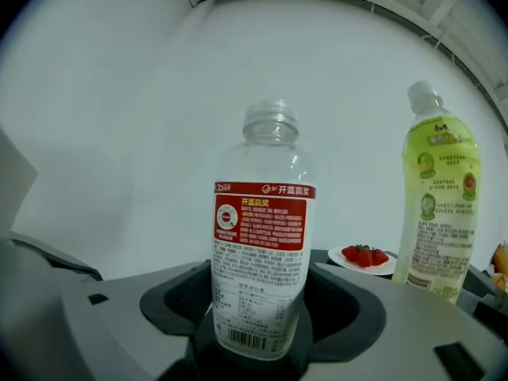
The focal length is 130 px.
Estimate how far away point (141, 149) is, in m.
0.44
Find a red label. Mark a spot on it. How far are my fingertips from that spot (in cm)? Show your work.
Where the fingertips would meet: pixel (249, 259), depth ~ 10.7 cm
Red label: pixel (248, 218), depth ~ 7.7 cm
Forward = object depth - fingertip depth = 7.7 - 10.7 = -3.0 cm
Right of the fingertips ~ 0.2 cm
Down from the fingertips ~ -4.0 cm
Total distance = sqrt(forward**2 + right**2 + down**2) = sqrt((-3.0)**2 + 0.2**2 + (-4.0)**2) = 5.0 cm
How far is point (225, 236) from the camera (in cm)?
8.1
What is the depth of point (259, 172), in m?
0.08
